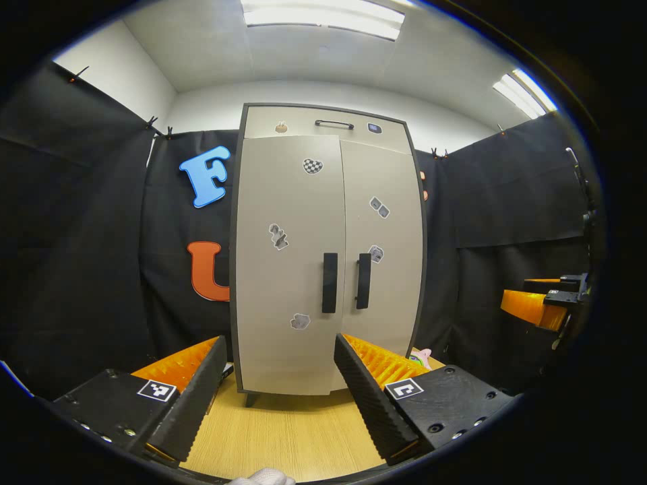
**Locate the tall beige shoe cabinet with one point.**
<287, 256>

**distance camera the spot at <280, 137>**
47.6 centimeters

